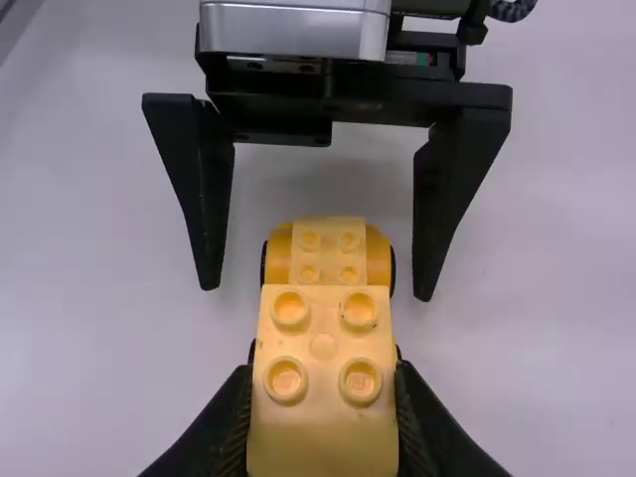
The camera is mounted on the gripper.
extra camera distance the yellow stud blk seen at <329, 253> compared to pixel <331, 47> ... 6 cm
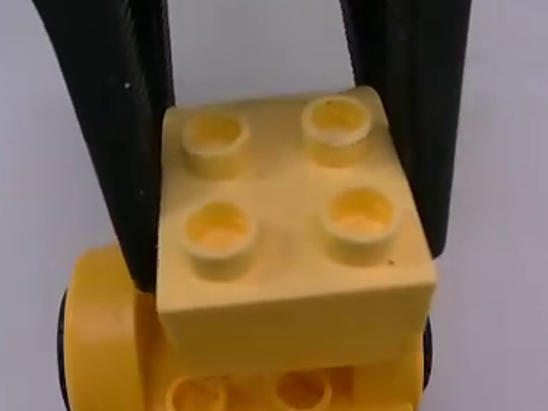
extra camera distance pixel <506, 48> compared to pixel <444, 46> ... 12 cm
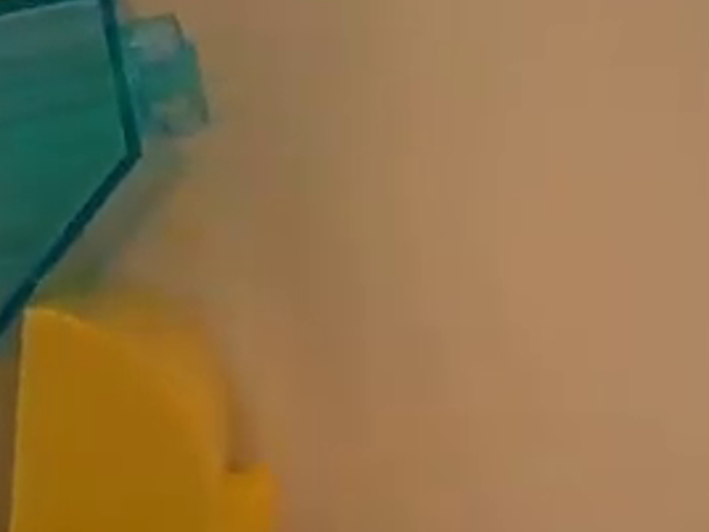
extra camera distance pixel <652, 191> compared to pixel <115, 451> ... 3 cm
